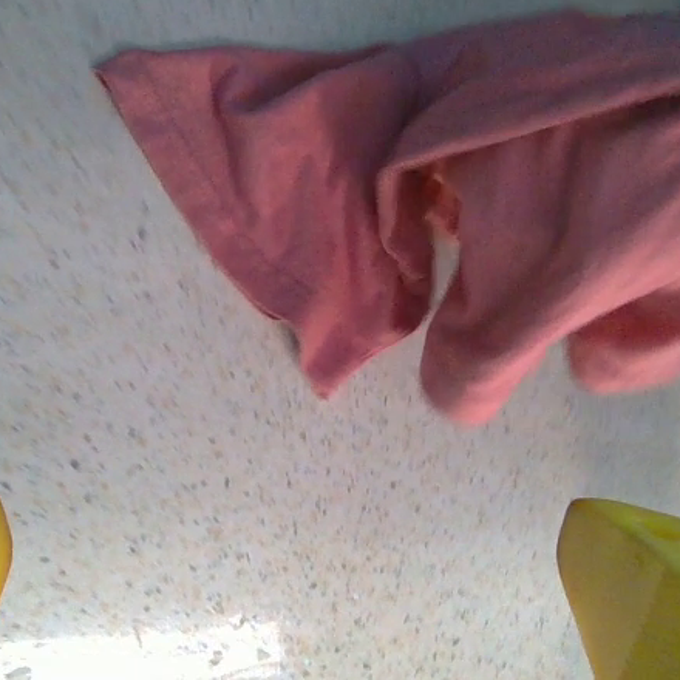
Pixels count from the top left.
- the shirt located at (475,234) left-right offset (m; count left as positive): -0.080
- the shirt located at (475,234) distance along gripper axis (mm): 172
